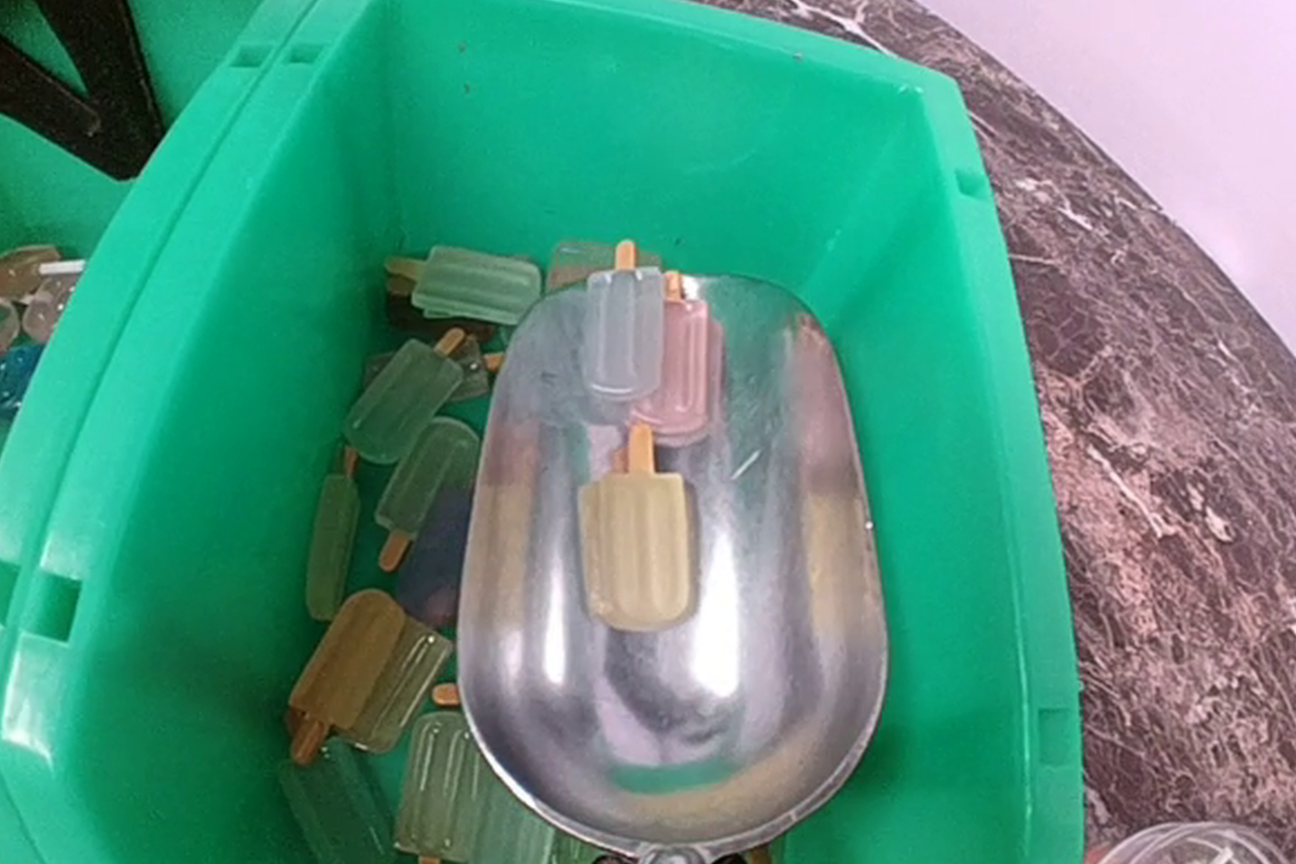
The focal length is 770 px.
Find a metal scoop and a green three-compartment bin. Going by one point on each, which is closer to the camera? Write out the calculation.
Metal scoop: at (681, 742), depth: about 9.2 cm
Green three-compartment bin: at (444, 104), depth: about 13.2 cm
Compare the depths: 9.2 < 13.2
Closer to the camera: metal scoop
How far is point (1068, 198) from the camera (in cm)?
31.8
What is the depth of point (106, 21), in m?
0.098
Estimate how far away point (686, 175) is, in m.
0.148
